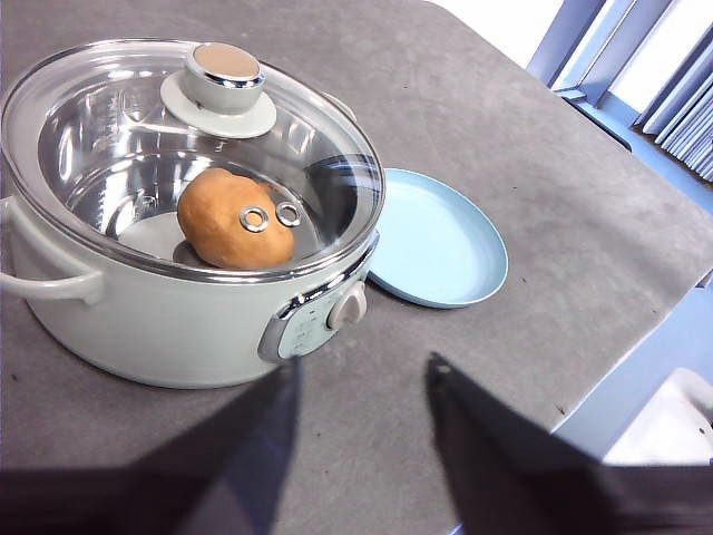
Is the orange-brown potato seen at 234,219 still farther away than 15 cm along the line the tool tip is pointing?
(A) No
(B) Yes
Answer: B
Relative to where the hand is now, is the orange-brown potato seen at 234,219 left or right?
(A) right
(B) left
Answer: B
